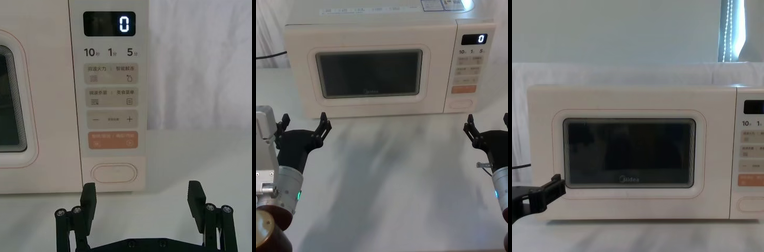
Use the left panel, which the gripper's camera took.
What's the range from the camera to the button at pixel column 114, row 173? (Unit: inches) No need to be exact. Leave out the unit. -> 12
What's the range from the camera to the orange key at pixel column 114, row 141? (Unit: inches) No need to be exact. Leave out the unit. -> 11
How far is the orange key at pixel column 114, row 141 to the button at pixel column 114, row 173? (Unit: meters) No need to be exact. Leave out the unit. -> 0.04
